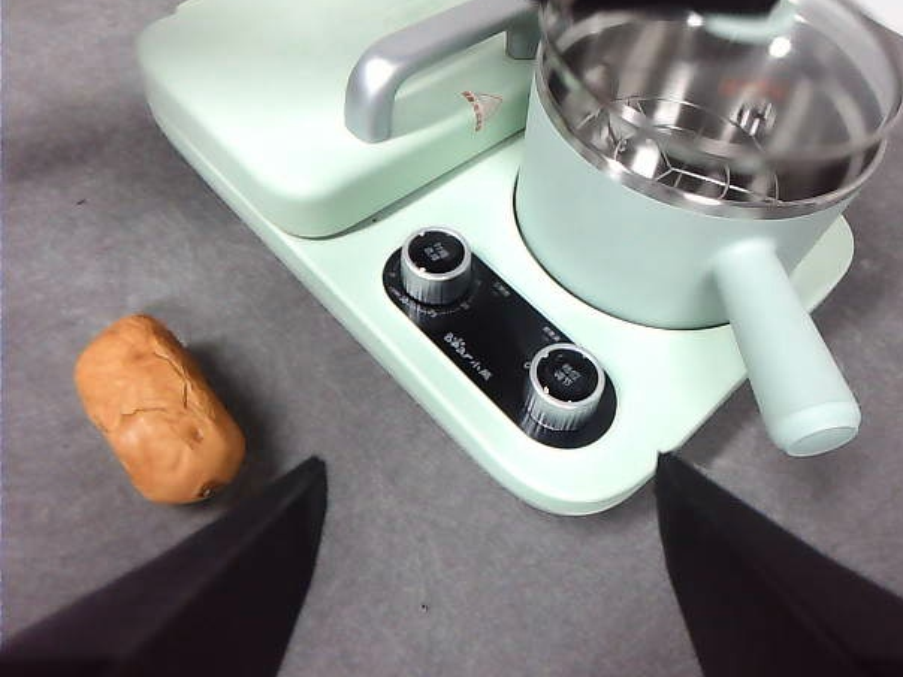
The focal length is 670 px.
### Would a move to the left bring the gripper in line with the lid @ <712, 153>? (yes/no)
no

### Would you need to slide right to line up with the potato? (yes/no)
no

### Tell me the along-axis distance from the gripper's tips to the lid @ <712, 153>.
It's 163 mm.

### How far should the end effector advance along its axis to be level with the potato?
156 mm in the pointing direction.

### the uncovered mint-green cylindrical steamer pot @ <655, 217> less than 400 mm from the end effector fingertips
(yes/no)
yes

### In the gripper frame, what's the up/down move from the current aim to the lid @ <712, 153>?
Target offset 36 mm up.

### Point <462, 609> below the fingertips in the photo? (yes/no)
Yes.

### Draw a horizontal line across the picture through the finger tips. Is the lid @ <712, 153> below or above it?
The lid @ <712, 153> appears above the finger tips in the picture.

